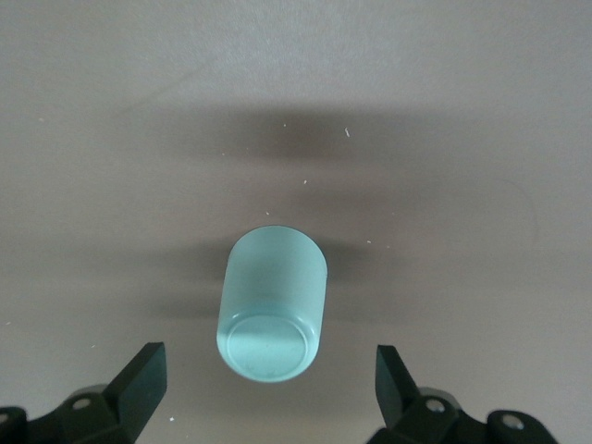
Check whether the width of the blue cup is under 4 in.
yes
How much does the blue cup measure along its longest side?
~3.9 in
What's the camera's distance to the blue cup?
~7.4 in
